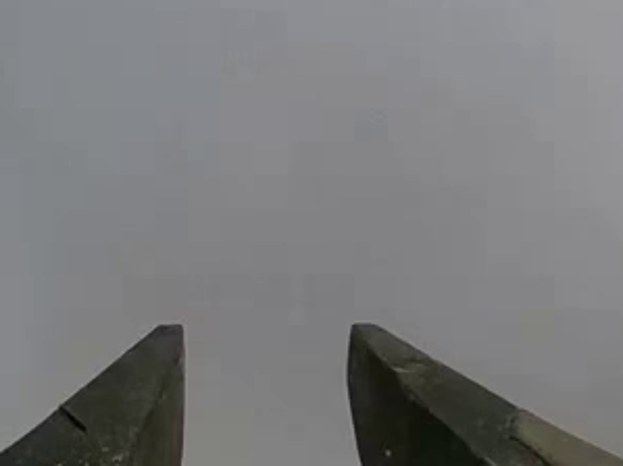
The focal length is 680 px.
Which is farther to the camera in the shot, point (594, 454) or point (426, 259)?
point (426, 259)

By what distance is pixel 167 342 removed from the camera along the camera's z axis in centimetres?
9.4

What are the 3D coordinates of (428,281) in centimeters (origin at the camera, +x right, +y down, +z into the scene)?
(3.1, 1.4, 19.1)

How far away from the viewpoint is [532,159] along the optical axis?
19.5 cm

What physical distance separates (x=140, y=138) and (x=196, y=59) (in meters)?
0.027

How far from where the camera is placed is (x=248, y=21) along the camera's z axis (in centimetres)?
19.0

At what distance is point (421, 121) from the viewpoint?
19.3 centimetres

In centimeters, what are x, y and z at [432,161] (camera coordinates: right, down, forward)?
(3.2, -2.0, 19.2)

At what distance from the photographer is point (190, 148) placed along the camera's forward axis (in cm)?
18.7

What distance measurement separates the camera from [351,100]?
191 mm

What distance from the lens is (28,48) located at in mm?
184

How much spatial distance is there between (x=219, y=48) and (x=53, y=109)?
0.164ft

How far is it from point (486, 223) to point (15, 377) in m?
0.138

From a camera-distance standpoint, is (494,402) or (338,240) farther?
(338,240)

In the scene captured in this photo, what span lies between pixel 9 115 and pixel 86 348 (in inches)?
2.75

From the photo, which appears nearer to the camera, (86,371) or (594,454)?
(594,454)

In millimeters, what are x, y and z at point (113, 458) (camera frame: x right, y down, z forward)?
(-19, 21, 61)

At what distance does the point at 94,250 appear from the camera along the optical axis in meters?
0.184

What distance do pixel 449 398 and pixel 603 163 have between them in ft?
0.445

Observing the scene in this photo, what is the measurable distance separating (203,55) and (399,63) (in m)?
0.054

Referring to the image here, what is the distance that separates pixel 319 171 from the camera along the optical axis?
190mm
